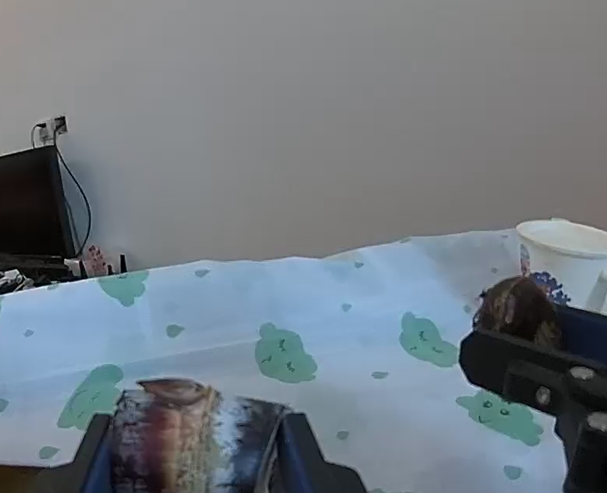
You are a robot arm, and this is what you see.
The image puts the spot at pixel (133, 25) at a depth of 144cm.
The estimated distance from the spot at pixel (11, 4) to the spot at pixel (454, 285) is 207cm.
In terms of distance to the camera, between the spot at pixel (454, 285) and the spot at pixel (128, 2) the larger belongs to the spot at pixel (128, 2).
